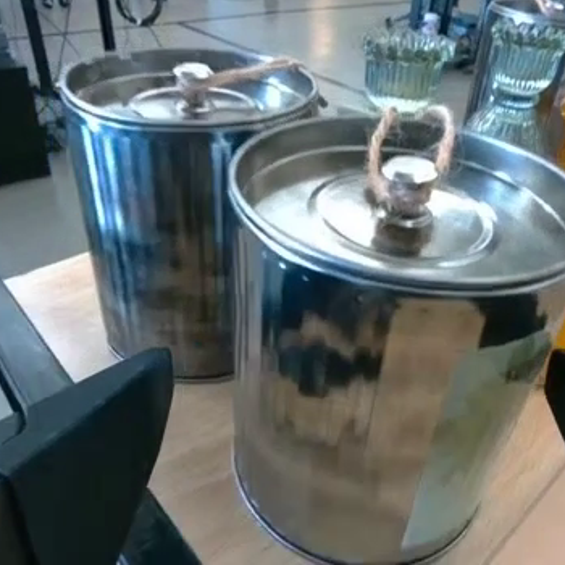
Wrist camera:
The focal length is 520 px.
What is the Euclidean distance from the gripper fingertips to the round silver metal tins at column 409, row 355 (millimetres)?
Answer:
14 mm
